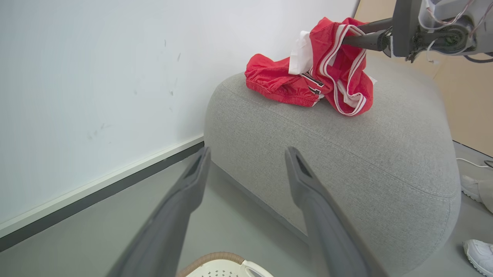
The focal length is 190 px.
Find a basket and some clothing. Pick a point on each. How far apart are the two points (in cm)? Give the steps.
Basket: pixel (221, 264), depth: about 31.3 cm
Clothing: pixel (334, 80), depth: about 31.8 cm
Gap across the image: about 37.3 cm
Depth gap = 31.8 - 31.3 = 0.5 cm
Total distance = sqrt(gap across the image^2 + depth gap^2) = sqrt(37.3^2 + 0.5^2) = 37.3 cm
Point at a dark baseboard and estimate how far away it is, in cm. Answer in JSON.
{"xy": [47, 221], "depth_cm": 39.1}
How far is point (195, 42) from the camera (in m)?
0.479
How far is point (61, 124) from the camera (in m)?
0.344
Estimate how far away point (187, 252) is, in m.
0.422
